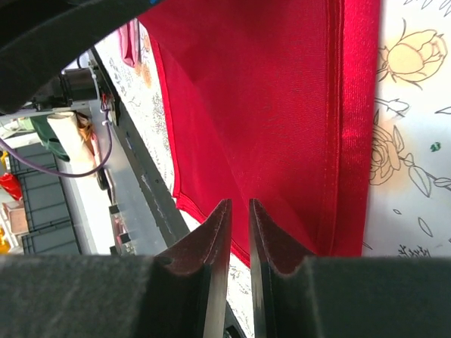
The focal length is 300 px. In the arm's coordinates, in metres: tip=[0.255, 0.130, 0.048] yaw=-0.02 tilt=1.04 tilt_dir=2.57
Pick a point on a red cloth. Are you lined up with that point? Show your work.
Red cloth: at (266, 66)
Spot straight below the gripper: (289, 189)
Offset right in the image ~ -0.022 m
Offset up in the image ~ 0.065 m
Image right, in the arm's axes = (cos(yaw), sin(yaw)) = (cos(-0.02), sin(-0.02)) = (1.000, -0.020)
Image up, in the arm's axes = (-sin(yaw), cos(yaw)) = (0.020, 1.000)
Move = offset right * image right + offset up * image up = -0.022 * (1.000, -0.020) + 0.065 * (0.020, 1.000) = (-0.021, 0.065) m
New position = tip + move = (0.255, 0.130) + (-0.021, 0.065) = (0.234, 0.195) m
Distance to move = sqrt((-0.021)**2 + 0.065**2) = 0.068 m
Lined up (within 0.02 m)? 0.068 >= 0.02, so no
